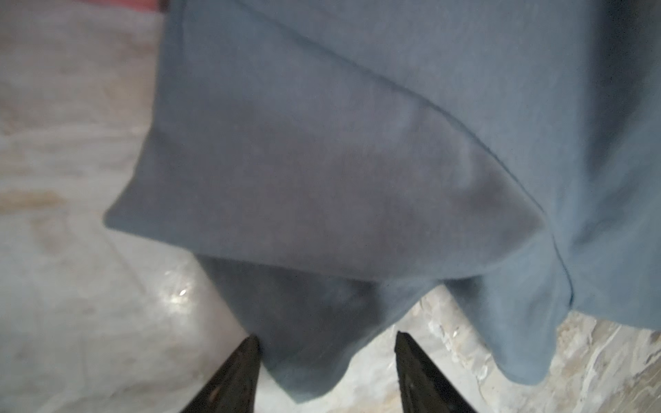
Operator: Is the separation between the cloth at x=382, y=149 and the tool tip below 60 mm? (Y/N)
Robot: N
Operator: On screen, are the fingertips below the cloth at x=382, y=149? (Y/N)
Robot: Y
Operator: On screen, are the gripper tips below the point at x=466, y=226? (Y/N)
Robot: Y
